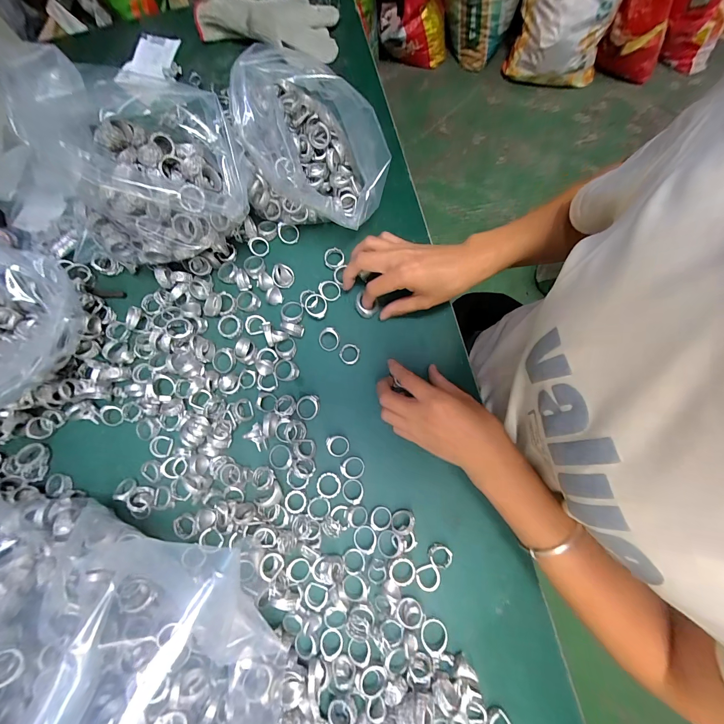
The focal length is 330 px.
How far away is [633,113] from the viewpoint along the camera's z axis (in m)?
1.248

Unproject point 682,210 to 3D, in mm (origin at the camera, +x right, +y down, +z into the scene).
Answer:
(166, -79, 170)

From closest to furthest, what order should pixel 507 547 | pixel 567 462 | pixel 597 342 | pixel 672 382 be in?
pixel 672 382 → pixel 597 342 → pixel 567 462 → pixel 507 547

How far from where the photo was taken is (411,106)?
1.287m

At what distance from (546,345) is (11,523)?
47.7 cm

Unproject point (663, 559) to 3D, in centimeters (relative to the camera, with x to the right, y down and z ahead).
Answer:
(16.2, 10.6, 17.6)

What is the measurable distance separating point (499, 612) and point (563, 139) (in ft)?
5.354

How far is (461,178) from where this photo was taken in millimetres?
1286

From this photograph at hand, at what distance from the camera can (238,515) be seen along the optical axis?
337mm

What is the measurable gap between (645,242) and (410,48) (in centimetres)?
166.3

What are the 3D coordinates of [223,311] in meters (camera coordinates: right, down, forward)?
(-0.162, -0.060, 0.384)

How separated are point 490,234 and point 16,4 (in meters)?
2.054

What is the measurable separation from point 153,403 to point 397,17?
1.652 meters

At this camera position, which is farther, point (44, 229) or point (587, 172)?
point (587, 172)

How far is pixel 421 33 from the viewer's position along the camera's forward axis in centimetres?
130.4

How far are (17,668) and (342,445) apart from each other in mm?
298

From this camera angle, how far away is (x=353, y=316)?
1.240 feet

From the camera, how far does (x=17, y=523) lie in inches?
11.70

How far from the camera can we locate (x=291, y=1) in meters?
0.457

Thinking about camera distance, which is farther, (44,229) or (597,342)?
(44,229)

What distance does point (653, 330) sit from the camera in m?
0.176

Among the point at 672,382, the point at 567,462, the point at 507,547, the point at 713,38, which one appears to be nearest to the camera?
the point at 672,382
